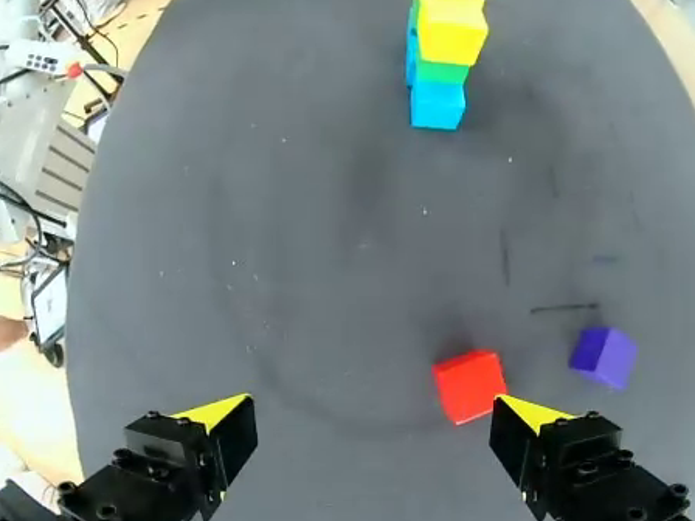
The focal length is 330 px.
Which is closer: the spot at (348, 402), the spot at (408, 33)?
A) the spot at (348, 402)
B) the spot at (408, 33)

A)

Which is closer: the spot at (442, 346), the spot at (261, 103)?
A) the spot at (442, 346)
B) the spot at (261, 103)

A)

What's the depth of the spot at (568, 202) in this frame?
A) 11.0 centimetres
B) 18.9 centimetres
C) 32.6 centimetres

B)

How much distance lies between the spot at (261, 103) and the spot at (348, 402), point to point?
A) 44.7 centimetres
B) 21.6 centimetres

B)

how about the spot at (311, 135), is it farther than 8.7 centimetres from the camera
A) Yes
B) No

A)

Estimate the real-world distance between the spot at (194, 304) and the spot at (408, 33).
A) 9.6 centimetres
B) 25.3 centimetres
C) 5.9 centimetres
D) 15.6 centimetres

B)

